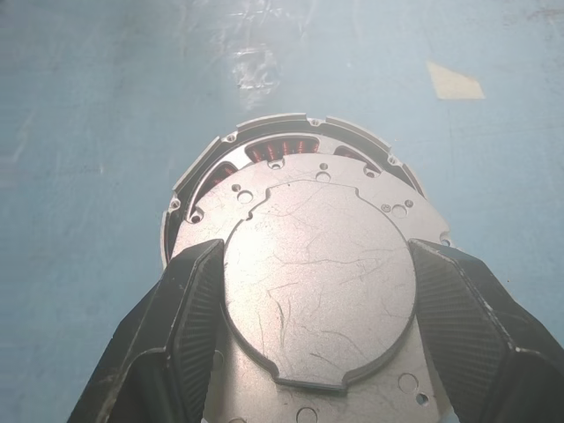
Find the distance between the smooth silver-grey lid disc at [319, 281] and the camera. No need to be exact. The distance between the lens and the smooth silver-grey lid disc at [319, 281] is 9 cm.
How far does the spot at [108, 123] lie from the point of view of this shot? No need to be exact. The spot at [108, 123] appears at a camera distance of 19 cm.
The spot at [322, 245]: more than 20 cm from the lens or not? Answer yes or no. no
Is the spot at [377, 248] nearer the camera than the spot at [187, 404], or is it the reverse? Comparing the spot at [377, 248] with the spot at [187, 404], the nearer to the camera is the spot at [187, 404].
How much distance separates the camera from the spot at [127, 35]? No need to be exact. The depth of the spot at [127, 35] is 22 cm.
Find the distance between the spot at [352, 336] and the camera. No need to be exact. The spot at [352, 336] sits 8 cm from the camera.
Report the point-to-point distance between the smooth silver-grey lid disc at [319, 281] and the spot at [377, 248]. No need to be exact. The direct distance between the smooth silver-grey lid disc at [319, 281] and the spot at [377, 248] works out to 2 cm.
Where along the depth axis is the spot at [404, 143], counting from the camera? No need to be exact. Looking through the camera, the spot at [404, 143] is about 17 cm away.
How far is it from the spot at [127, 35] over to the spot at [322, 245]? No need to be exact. The segment joining the spot at [127, 35] and the spot at [322, 245] has a length of 20 cm.
